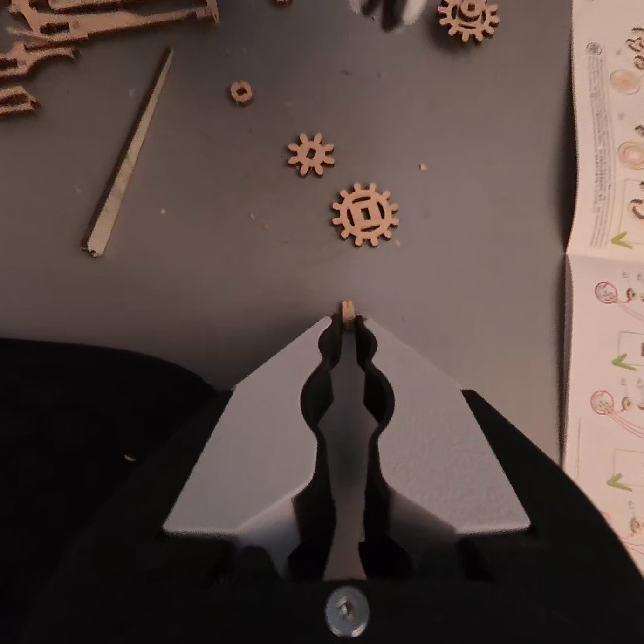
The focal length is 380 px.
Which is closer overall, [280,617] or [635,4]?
[280,617]

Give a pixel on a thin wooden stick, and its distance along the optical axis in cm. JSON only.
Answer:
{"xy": [129, 154], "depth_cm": 17.5}

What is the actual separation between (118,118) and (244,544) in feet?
0.63

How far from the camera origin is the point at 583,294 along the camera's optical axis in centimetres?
15.2

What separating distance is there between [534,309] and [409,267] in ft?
0.19

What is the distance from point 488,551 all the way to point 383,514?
0.79 inches

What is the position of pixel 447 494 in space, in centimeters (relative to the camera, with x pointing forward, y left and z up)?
(6.6, -2.4, -3.2)

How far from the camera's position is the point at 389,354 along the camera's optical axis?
0.11 meters

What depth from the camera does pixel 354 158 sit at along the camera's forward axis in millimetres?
176

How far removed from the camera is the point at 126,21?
7.44 inches

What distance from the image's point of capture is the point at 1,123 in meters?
0.18

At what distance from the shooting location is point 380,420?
0.10 m

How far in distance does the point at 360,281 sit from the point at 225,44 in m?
0.13

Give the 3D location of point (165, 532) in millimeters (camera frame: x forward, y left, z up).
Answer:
(64, 26, -36)

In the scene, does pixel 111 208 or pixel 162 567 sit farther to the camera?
pixel 111 208

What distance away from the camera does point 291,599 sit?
0.05 m

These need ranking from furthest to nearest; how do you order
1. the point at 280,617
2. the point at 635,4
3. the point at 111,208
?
1. the point at 635,4
2. the point at 111,208
3. the point at 280,617

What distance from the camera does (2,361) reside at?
0.14 m

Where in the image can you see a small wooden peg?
[346, 311]
